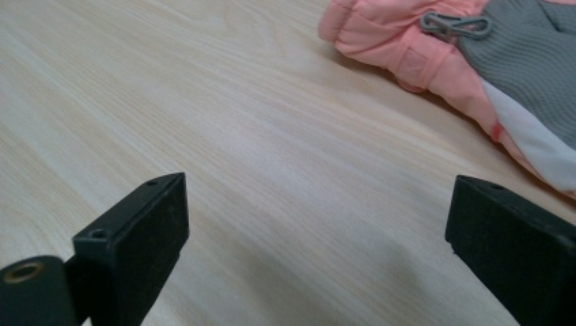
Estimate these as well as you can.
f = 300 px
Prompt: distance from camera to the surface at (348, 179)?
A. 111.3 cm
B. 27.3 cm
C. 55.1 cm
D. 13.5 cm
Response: D.

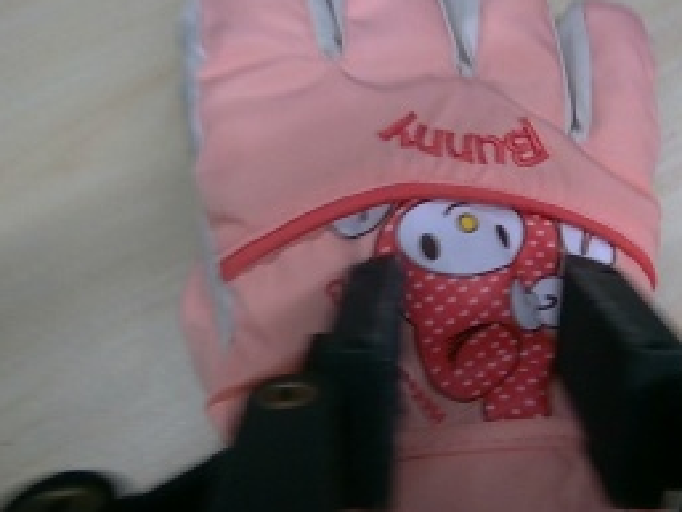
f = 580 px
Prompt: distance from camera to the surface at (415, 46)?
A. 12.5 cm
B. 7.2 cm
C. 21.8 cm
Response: A.

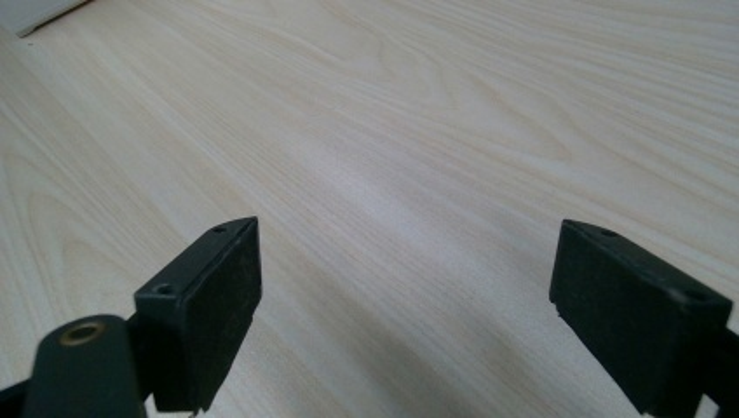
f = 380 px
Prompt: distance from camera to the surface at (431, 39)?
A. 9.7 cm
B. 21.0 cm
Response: B.

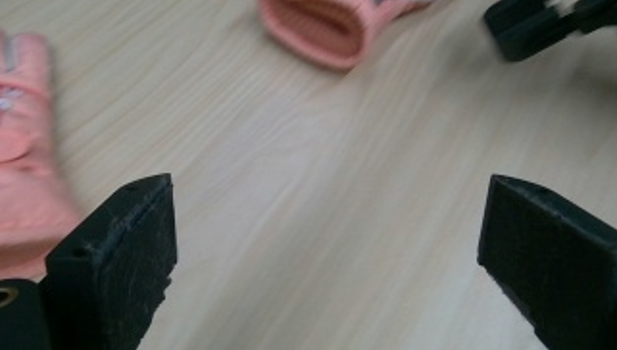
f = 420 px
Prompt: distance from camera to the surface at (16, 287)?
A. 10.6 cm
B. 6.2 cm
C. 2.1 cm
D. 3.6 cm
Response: B.

